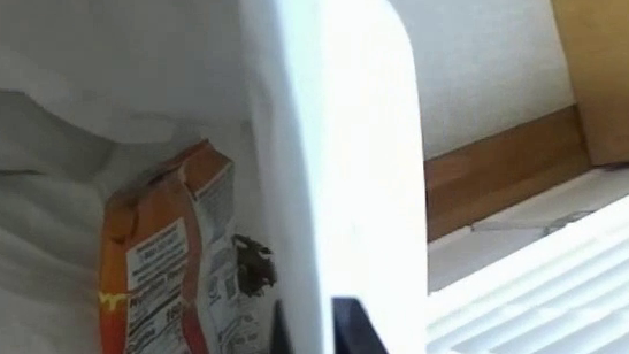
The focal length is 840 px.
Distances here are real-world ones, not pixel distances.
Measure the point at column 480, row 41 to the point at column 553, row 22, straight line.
My estimate is 20.5 cm.
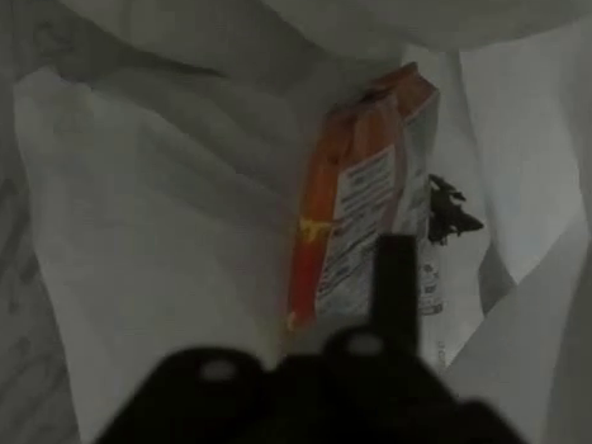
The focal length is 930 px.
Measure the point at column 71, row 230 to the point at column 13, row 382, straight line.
My estimate is 4.9 cm.
